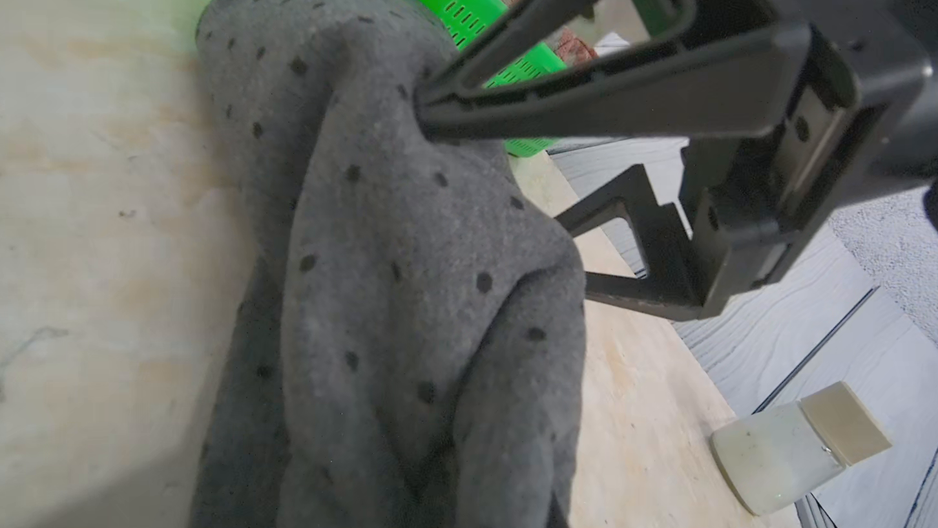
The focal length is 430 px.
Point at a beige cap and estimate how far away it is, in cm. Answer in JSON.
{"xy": [836, 412], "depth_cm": 32.4}
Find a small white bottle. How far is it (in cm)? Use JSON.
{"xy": [789, 447], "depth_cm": 32.8}
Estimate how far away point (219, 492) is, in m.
0.087
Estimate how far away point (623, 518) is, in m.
0.199
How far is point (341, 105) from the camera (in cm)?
10.7
